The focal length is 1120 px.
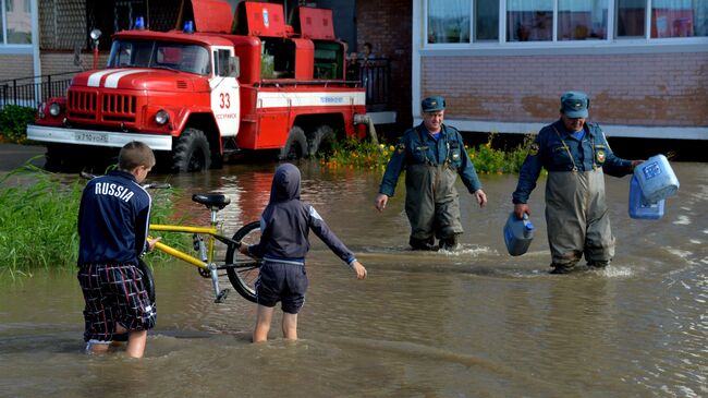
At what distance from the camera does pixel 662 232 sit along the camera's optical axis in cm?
1114

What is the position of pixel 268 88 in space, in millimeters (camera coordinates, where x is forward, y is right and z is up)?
(17672, -1349, 1736)

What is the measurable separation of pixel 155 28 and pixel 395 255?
1703 cm

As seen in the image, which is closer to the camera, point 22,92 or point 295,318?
point 295,318

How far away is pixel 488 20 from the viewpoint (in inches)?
768

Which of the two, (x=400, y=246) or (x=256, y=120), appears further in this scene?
(x=256, y=120)

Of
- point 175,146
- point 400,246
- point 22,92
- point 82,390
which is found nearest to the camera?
point 82,390

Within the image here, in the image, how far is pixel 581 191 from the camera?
8.99m

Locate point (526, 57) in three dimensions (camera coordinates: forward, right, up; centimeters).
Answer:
(1886, 291, 238)

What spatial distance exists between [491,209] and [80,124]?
6.80 metres

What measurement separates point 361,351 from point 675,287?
3088mm

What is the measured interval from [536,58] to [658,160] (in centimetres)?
1004

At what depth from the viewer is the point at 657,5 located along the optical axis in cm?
1742

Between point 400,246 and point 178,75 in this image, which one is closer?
point 400,246

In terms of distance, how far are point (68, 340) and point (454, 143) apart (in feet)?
14.5

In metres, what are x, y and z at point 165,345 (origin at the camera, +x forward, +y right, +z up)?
(6.77, -1.14, -0.88)

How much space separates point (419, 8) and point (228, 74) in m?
4.78

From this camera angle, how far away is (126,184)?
6.12m

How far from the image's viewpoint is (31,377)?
607 centimetres

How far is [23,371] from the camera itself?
6.19m

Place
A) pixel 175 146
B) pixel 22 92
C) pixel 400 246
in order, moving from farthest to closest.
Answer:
pixel 22 92 > pixel 175 146 > pixel 400 246

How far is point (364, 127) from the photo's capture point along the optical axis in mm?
20203

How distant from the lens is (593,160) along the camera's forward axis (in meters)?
9.05
